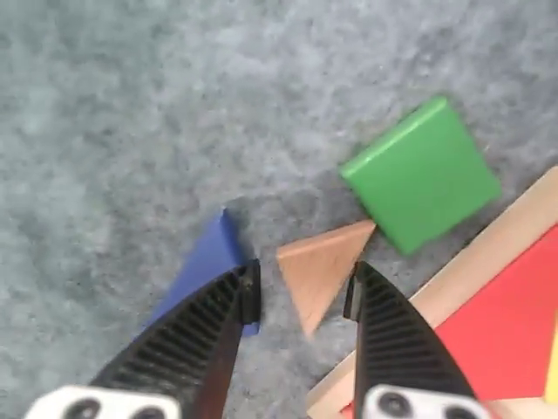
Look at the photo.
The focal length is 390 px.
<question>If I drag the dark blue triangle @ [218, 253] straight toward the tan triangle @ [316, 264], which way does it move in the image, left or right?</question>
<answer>right</answer>
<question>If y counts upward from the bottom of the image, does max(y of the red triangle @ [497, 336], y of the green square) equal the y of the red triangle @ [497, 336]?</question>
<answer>no</answer>
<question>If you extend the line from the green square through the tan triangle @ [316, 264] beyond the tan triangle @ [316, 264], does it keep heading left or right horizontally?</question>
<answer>left</answer>
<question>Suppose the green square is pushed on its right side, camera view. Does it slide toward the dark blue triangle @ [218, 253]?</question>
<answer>yes</answer>
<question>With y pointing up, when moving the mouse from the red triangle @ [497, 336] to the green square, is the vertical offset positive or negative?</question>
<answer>positive</answer>
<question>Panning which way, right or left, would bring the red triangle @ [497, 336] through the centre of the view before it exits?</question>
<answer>right</answer>
